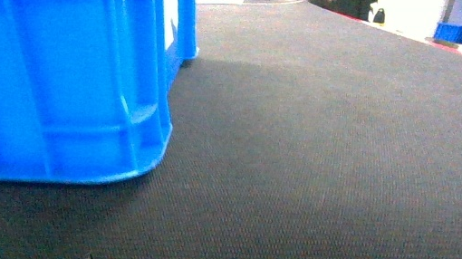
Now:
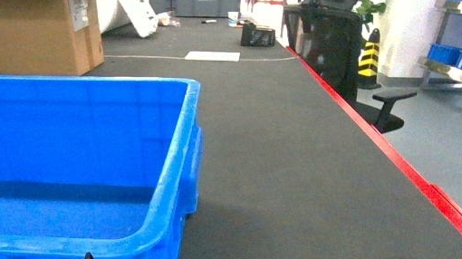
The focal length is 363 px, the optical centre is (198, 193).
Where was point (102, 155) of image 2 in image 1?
hidden
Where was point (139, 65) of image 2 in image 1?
hidden
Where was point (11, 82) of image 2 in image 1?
out of view
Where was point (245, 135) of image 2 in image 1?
[251, 34]
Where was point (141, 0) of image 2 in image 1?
out of view
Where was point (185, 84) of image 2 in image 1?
out of view
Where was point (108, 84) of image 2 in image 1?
out of view
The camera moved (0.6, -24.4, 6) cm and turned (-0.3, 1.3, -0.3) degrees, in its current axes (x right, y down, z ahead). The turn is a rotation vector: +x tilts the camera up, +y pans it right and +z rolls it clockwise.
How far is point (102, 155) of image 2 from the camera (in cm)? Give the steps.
Same point in image 1: hidden, so can't triangulate
Estimated depth ≈ 50.0 cm
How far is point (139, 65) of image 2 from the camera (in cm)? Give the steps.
Same point in image 1: hidden, so can't triangulate
Estimated depth ≈ 128.6 cm
